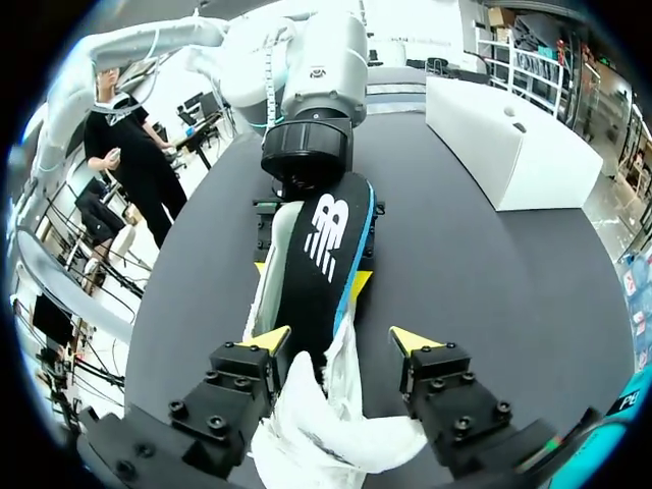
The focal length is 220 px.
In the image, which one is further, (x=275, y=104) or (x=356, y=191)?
(x=275, y=104)

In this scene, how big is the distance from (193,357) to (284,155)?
0.918 ft

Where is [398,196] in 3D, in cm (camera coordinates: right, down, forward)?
(9.1, -8.7, 32.4)

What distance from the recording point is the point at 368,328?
214mm

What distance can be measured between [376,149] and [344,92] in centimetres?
27.8

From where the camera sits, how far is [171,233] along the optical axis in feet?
1.296

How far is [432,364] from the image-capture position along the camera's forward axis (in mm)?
67

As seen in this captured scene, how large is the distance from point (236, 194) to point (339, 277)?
15.56 inches

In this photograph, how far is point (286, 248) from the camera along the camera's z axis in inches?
6.85

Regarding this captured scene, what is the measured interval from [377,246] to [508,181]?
0.218m

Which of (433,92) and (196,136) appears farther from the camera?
(196,136)

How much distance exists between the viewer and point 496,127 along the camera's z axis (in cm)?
21.0

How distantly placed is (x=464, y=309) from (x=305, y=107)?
0.895ft

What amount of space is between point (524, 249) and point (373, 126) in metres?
0.474

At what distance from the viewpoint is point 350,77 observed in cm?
16.9

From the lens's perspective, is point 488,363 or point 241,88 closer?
point 488,363

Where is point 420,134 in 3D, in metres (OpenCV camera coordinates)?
(0.196, -0.288, 0.451)

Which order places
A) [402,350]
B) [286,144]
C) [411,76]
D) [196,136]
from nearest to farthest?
[402,350], [286,144], [411,76], [196,136]

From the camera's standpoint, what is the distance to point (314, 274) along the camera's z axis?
0.141 m

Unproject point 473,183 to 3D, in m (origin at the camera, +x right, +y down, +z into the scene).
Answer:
(0.237, -0.120, 0.319)

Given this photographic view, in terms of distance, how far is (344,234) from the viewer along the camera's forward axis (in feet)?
0.451

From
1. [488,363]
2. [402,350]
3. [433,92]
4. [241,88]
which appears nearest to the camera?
[402,350]

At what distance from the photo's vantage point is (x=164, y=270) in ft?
1.064
